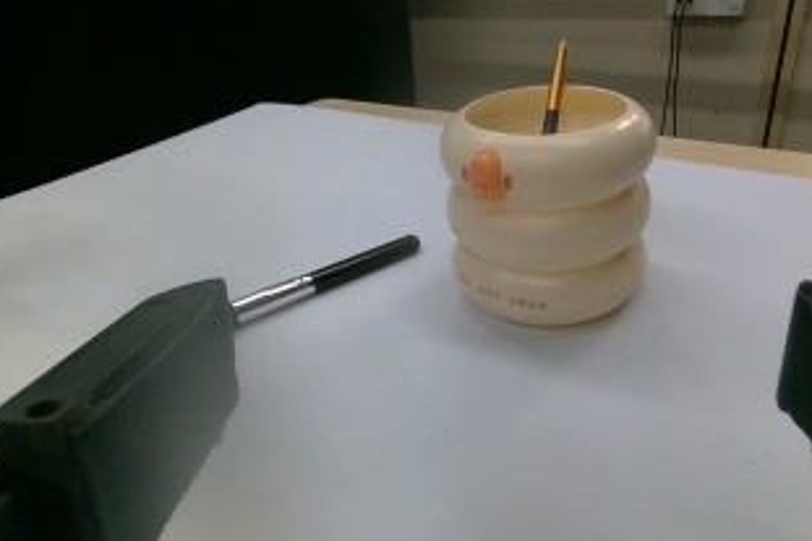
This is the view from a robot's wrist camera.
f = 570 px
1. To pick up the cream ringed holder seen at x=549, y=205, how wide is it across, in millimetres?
~96 millimetres.
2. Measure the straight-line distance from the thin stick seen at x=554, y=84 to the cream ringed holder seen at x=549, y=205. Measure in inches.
~3.5 inches.
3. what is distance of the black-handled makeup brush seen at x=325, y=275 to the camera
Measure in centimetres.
~33.3 centimetres.
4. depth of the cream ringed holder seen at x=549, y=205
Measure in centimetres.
~24.5 centimetres.
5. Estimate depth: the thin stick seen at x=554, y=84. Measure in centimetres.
~30.0 centimetres.
